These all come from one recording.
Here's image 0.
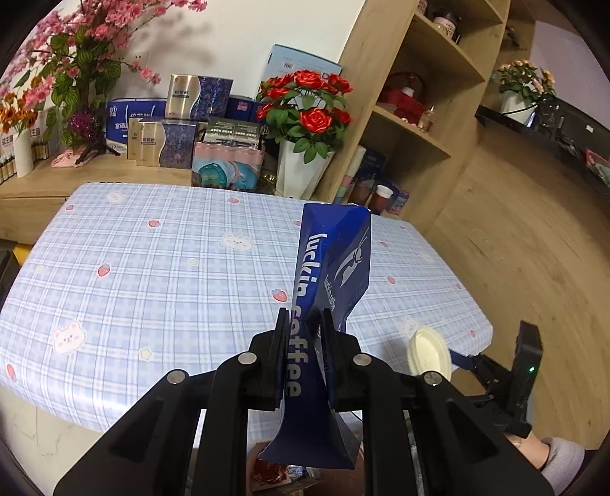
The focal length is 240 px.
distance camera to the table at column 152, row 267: 13.5 in
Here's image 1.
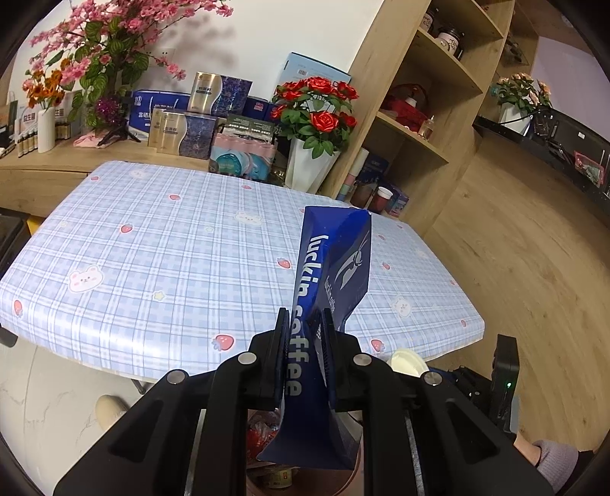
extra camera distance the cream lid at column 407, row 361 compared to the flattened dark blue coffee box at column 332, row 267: 5.2 in
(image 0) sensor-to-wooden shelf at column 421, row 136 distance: 25.0 in
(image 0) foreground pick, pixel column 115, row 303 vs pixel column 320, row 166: Pixel column 115, row 303
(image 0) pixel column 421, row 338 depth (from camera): 10.3 in
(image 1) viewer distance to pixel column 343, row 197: 34.3 in
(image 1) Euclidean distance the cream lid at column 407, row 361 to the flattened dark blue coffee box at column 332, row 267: 9.0 in
